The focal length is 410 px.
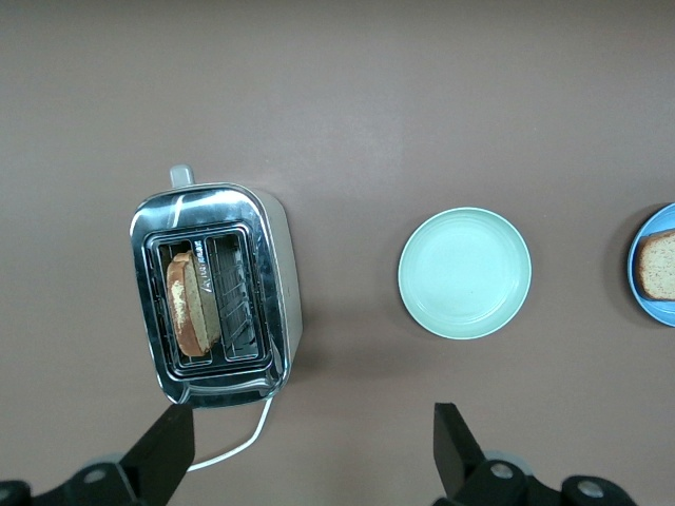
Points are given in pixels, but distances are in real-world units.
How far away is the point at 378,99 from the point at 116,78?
15.02 inches

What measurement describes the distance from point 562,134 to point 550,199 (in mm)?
97

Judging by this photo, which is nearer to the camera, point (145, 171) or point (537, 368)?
point (145, 171)

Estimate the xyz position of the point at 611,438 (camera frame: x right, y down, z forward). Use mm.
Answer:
(439, 293, 658)

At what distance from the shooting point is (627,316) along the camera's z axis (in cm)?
63.4

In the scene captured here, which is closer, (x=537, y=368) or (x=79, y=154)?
(x=79, y=154)

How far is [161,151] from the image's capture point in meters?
0.601

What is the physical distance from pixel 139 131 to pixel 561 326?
707mm

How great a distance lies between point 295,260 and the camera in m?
0.622

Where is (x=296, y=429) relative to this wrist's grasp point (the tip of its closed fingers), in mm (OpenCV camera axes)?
(-60, 214, 489)

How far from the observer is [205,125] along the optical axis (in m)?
0.597

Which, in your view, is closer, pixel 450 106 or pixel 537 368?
pixel 450 106

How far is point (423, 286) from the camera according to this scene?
2.034 feet

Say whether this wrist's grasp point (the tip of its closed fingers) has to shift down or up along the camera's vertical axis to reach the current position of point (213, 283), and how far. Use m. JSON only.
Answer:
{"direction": "up", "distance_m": 0.034}

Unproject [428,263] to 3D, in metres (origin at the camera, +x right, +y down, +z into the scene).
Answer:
(0.132, 0.008, 0.616)

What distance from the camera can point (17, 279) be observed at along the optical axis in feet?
2.041

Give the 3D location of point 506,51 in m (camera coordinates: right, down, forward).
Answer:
(0.240, -0.299, 0.587)

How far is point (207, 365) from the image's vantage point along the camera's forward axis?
1.472ft

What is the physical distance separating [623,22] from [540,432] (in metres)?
0.631

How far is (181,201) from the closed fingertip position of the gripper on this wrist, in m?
0.330

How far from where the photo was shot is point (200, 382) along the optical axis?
45.0cm

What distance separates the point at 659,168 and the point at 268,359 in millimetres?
630

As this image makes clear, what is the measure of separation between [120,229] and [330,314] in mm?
343

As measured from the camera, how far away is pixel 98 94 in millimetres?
591

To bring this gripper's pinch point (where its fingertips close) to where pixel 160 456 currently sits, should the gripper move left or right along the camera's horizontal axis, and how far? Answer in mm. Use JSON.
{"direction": "left", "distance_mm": 44}
